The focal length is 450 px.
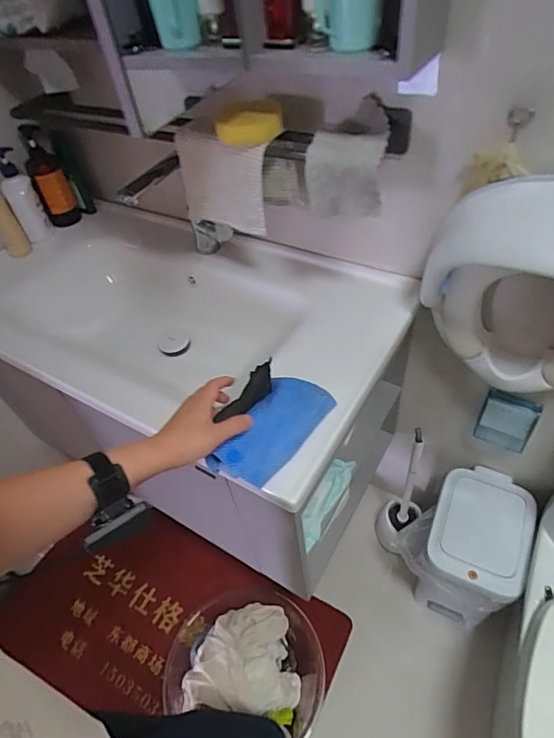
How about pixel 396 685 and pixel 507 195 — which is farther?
pixel 396 685

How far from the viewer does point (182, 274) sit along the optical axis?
3.024 feet

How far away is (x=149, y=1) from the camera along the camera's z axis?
1.889 ft

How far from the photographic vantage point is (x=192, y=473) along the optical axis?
0.903 m

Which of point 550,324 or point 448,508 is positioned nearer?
point 550,324

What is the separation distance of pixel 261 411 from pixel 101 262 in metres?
0.606

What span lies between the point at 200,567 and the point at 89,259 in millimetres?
813

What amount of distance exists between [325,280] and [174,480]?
501 mm

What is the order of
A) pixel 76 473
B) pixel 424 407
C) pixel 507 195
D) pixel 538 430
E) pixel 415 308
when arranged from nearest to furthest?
pixel 76 473
pixel 507 195
pixel 415 308
pixel 538 430
pixel 424 407

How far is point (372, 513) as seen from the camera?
1263mm

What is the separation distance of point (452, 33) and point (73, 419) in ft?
2.937

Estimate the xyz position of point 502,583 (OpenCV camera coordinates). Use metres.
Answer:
(0.427, 0.408, 0.854)

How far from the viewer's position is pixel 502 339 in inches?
29.42

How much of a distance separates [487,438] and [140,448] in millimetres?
734

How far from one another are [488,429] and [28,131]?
3.568ft

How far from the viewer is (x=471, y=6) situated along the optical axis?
529mm

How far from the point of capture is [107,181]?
932mm

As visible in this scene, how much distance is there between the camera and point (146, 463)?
48.2cm

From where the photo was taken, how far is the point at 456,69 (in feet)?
1.893

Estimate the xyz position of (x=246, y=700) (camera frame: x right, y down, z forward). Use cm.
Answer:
(-6.0, 65.3, 88.7)

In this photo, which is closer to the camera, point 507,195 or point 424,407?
point 507,195

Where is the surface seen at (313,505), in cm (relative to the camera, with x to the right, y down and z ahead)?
(6.4, 23.6, 78.0)

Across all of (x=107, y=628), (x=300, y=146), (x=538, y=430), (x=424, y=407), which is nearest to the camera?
(x=300, y=146)
